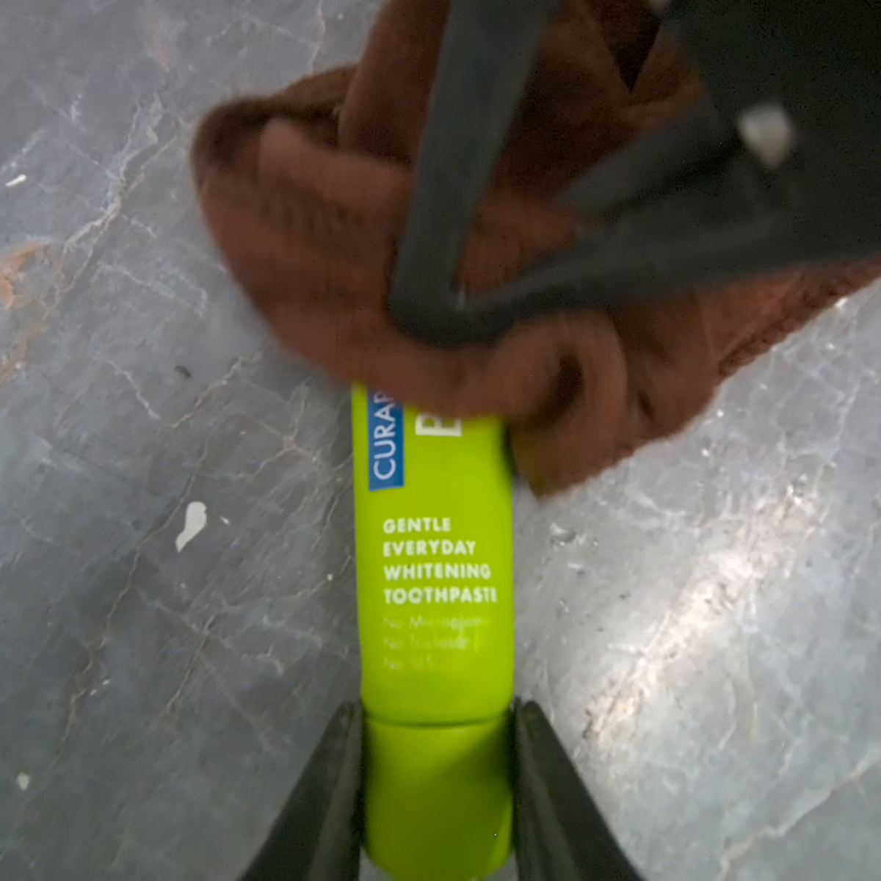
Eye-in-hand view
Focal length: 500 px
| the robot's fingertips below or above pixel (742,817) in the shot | above |
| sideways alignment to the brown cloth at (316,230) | 2 centimeters to the left |
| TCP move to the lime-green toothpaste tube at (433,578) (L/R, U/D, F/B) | 0 centimeters to the left, then 3 centimeters up, then 1 centimeter forward |
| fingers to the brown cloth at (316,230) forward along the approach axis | 4 centimeters |
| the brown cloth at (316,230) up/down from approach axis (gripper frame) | 8 centimeters up |
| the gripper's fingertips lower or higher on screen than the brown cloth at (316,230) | lower |
